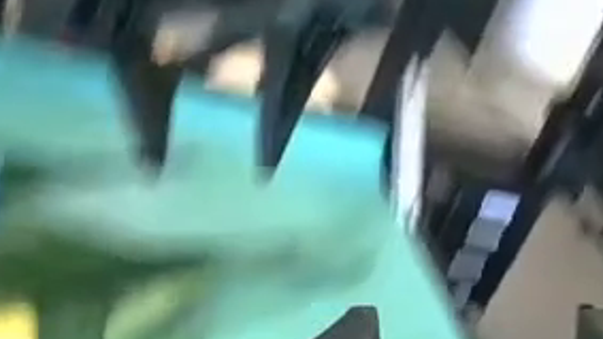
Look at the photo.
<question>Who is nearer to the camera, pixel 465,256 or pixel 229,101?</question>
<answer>pixel 229,101</answer>
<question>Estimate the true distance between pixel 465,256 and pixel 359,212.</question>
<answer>26.8 centimetres</answer>
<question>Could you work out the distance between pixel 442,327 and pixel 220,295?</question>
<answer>16.3 centimetres</answer>
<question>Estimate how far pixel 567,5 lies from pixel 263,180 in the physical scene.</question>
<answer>394.0 centimetres</answer>
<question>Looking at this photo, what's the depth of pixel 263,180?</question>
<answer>58.8 centimetres</answer>
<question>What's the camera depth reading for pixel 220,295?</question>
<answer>45.3 centimetres</answer>
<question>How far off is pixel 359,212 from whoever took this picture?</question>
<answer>59.5 centimetres</answer>
